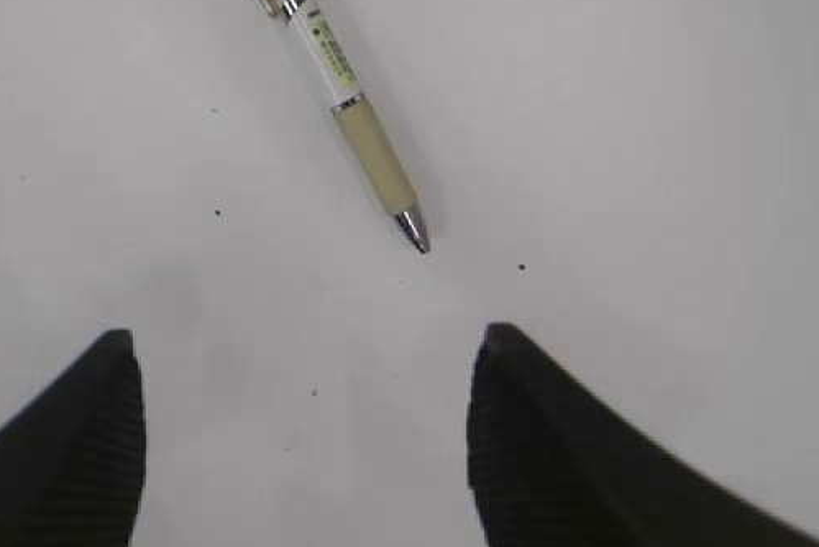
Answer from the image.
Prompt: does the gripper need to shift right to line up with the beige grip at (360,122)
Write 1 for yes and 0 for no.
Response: 1

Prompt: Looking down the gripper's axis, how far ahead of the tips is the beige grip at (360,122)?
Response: 13.6 cm

